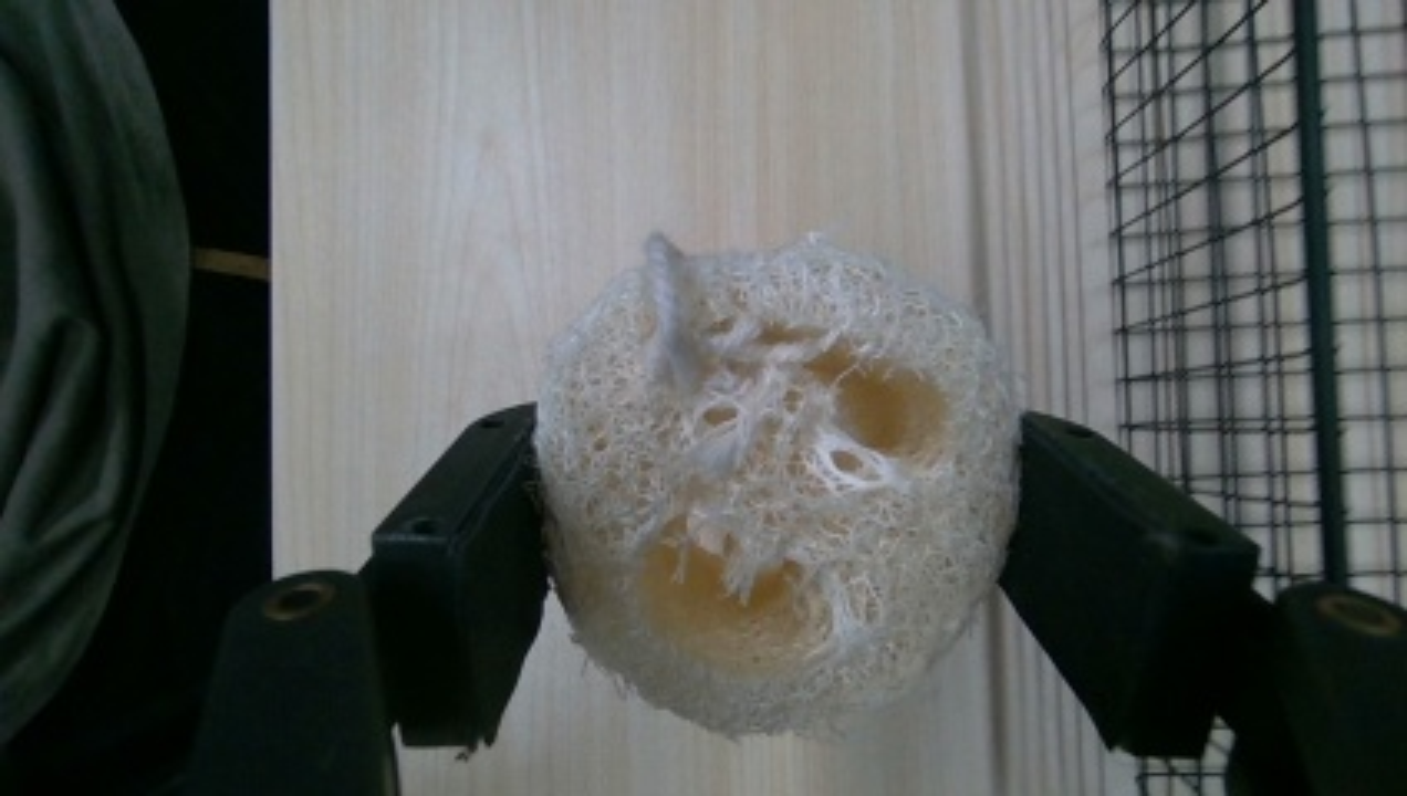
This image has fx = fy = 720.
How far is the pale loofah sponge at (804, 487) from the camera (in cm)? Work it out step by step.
True size ≈ 5.5 cm
Opposite edges: (544, 482), (1012, 492)
Size in the image = √((1012 − 544)² + (492 − 482)²) = 468 px
Distance from the camera = focal length × true size / size in the image = 720 × 5.5 / 468 = 8.5 cm
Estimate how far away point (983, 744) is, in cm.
19.7
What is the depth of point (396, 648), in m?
0.070
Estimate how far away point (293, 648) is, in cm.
5.7
